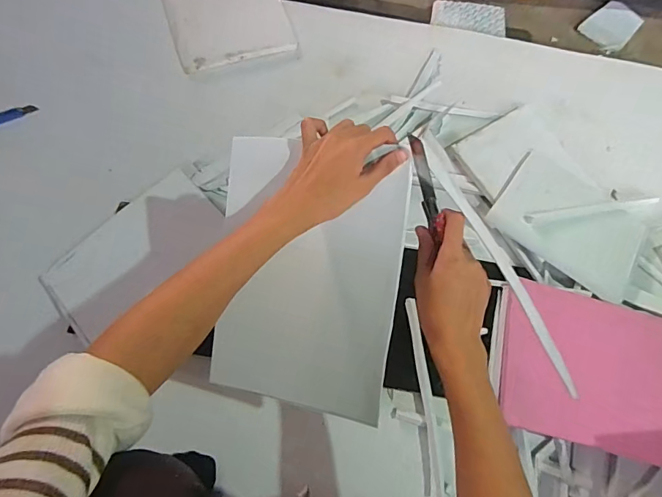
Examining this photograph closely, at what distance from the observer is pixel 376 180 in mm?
381

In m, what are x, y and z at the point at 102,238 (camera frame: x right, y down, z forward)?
(-0.369, -0.016, 0.655)

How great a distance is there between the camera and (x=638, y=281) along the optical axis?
2.300 feet

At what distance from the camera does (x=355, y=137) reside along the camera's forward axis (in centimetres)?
37.9

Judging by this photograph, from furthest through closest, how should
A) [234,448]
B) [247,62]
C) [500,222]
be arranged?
[247,62] > [500,222] > [234,448]

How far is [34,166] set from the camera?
0.858 m

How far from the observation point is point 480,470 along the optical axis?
35.0 cm

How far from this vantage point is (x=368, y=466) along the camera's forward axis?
0.591 meters

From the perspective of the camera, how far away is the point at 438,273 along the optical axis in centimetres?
38.6

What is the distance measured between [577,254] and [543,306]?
10.3 centimetres

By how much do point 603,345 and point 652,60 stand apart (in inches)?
30.41

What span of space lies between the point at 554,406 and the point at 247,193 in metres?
0.525

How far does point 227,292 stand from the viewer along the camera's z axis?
34.4cm

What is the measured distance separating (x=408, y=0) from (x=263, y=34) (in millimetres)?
406

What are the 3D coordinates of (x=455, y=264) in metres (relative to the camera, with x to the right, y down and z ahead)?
(0.110, 0.015, 0.380)

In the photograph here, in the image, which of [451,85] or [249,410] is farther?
[451,85]

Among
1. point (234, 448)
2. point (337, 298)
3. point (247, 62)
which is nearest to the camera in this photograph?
point (337, 298)

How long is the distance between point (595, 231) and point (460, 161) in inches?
9.48

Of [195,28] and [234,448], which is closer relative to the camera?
[234,448]

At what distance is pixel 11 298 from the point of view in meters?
0.892

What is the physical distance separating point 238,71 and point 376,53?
28.2 cm

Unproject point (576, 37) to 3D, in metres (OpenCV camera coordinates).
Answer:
(0.574, -0.496, 1.011)
